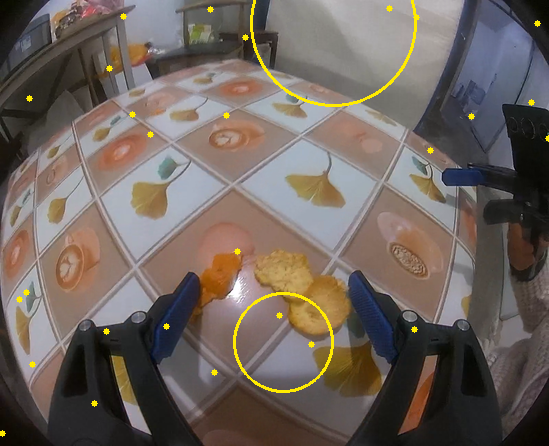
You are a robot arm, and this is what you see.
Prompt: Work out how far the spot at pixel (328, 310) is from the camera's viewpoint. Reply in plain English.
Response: 0.114 meters.

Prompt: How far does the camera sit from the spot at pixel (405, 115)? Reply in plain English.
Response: Looks like 1.121 meters.

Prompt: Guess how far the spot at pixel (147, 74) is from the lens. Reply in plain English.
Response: I'd estimate 1.058 meters.

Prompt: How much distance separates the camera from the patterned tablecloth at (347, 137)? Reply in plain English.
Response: Its depth is about 0.222 meters.

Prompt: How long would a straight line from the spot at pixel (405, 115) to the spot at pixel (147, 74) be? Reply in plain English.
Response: Approximately 1.864 meters.

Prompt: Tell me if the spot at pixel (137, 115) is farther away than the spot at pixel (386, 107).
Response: nope

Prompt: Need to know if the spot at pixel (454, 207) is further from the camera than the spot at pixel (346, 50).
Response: nope

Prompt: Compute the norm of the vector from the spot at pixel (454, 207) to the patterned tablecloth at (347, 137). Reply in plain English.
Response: It's about 0.155 meters.

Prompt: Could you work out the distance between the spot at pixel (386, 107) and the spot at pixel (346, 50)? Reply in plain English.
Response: Estimated: 0.500 meters.

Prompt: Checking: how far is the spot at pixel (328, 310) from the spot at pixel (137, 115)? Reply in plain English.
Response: Somewhere around 0.338 meters.

